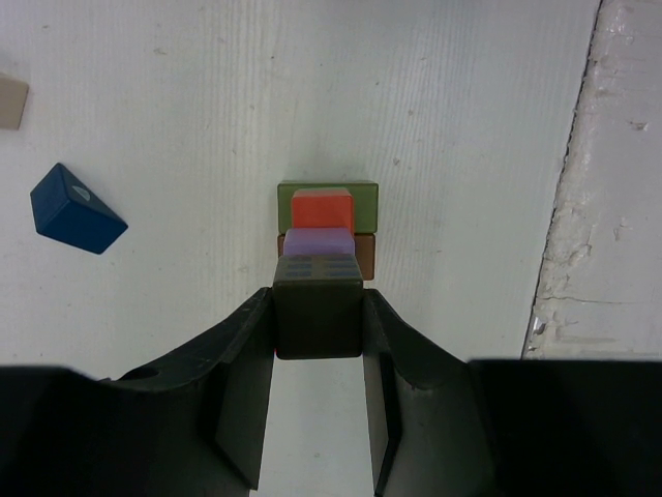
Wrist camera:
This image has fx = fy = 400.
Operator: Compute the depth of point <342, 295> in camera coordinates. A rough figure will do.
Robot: 6 inches.
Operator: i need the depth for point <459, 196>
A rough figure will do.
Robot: 11 inches.
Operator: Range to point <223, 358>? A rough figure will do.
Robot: 4 inches.
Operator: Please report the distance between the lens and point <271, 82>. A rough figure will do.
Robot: 10 inches.
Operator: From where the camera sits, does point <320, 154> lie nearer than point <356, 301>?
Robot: No.
